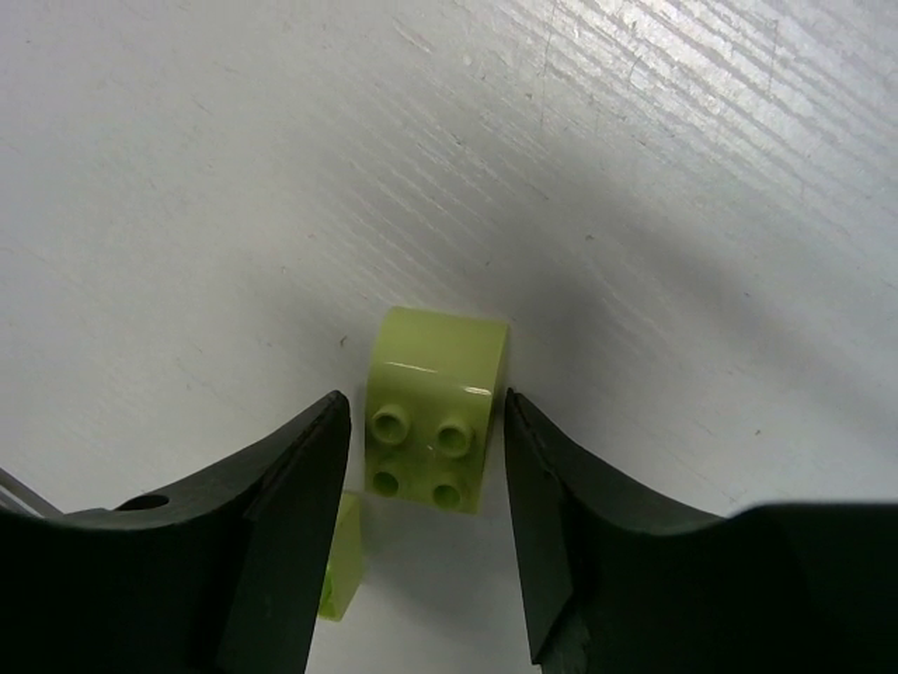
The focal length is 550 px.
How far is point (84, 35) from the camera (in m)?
0.143
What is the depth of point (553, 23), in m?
0.118
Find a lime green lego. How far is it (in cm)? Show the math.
Location: (434, 409)
Opposite edges: (412, 500), (446, 313)
Span in pixels = √((446 − 412)² + (500 − 313)²) = 190 px
True span ≈ 4.9 cm
Depth = focal length × true span ÷ span in pixels = 550 × 4.9 ÷ 190 = 14.2 cm
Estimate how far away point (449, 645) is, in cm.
18.5
